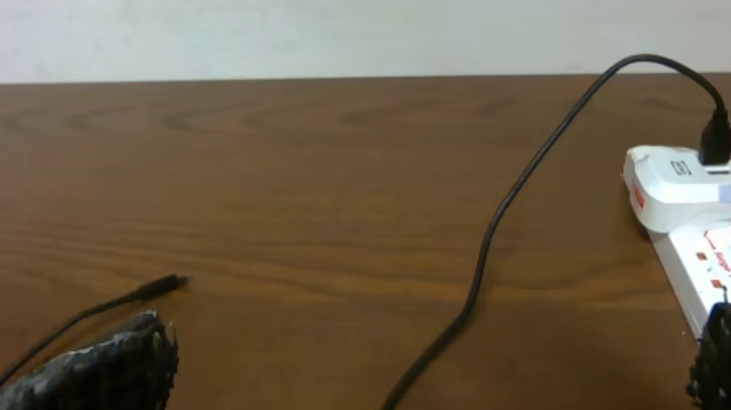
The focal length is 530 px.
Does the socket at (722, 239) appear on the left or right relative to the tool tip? right
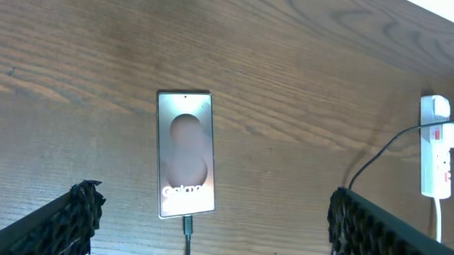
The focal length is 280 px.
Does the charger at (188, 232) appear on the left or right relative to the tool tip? left
